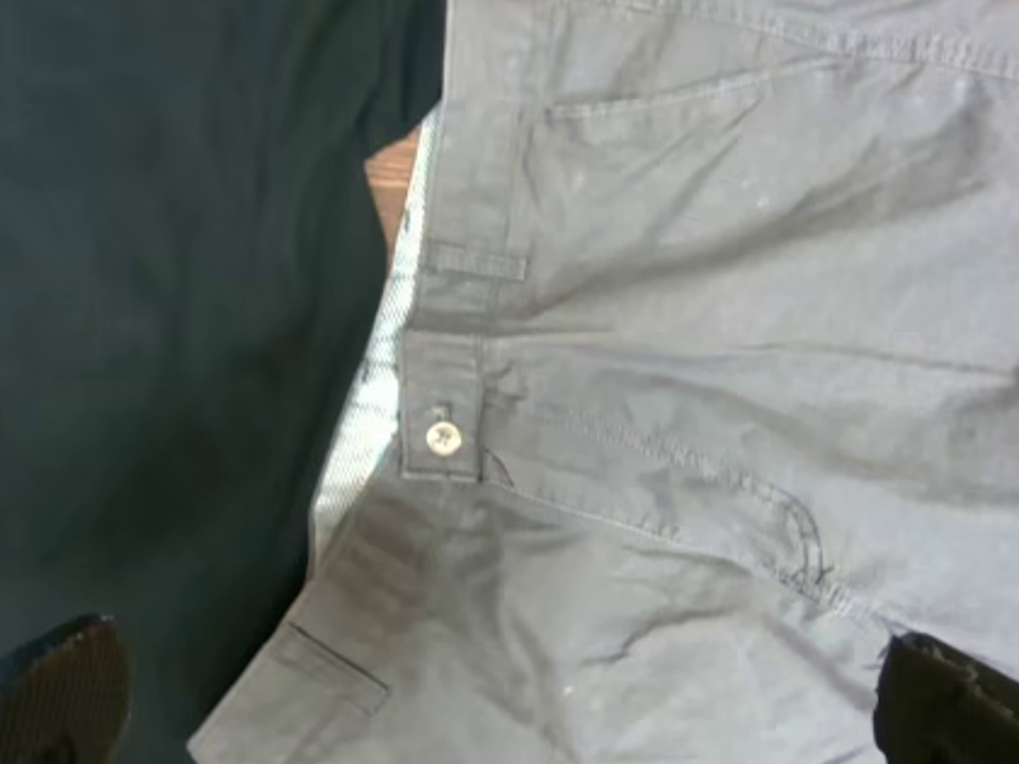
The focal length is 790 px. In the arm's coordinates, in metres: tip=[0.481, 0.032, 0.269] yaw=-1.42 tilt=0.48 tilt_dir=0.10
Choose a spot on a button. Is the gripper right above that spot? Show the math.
Button: at (442, 437)
Where the gripper would land: (489, 471)
Error right in the picture ≈ -0.022 m
Error up in the picture ≈ 0.015 m
Picture right, in the arm's axes = (cos(yaw), sin(yaw)) = (cos(-1.42), sin(-1.42)) = (0.150, -0.989)
Picture up, in the arm's axes = (-sin(yaw), cos(yaw)) = (0.989, 0.150)
Move = error right · picture right + error up · picture up = -0.022 · (0.150, -0.989) + 0.015 · (0.989, 0.150) = (0.012, 0.024) m
Target = tip + move = (0.481, 0.032) + (0.012, 0.024) = (0.493, 0.056) m
Length of the move = √(0.012² + 0.024²) = 0.027 m
Lined up (within 0.02 m)? 0.027 ≥ 0.02, so no
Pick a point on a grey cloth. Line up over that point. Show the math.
Grey cloth: at (835, 333)
Where the gripper would land: (489, 471)
Error right in the picture ≈ 0.165 m
Error up in the picture ≈ 0.067 m
Picture right, in the arm's axes = (cos(yaw), sin(yaw)) = (cos(-1.42), sin(-1.42)) = (0.150, -0.989)
Picture up, in the arm's axes = (-sin(yaw), cos(yaw)) = (0.989, 0.150)
Move = error right · picture right + error up · picture up = 0.165 · (0.150, -0.989) + 0.067 · (0.989, 0.150) = (0.091, -0.153) m
Target = tip + move = (0.481, 0.032) + (0.091, -0.153) = (0.572, -0.121) m
Length of the move = √(0.091² + (-0.153)²) = 0.178 m
Already lined up (within 0.02 m)? 0.178 ≥ 0.02, so no
